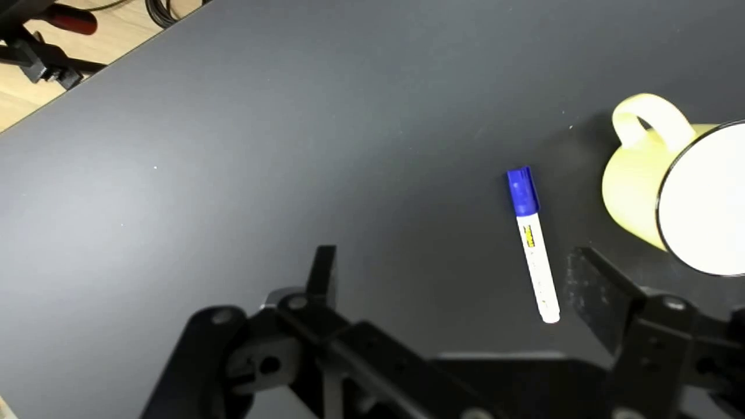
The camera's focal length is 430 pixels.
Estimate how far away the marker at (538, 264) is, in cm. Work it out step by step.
Actual span ≈ 13.2 cm
Endpoints: (517, 169), (552, 323)
Apparent span = √((552 - 517)² + (323 - 169)²) = 158 px
Depth = focal length · actual span / apparent span = 430 · 13.2 / 158 = 35.9 cm
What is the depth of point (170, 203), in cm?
36.0
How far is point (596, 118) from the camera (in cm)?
32.8
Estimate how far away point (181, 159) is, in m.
0.351
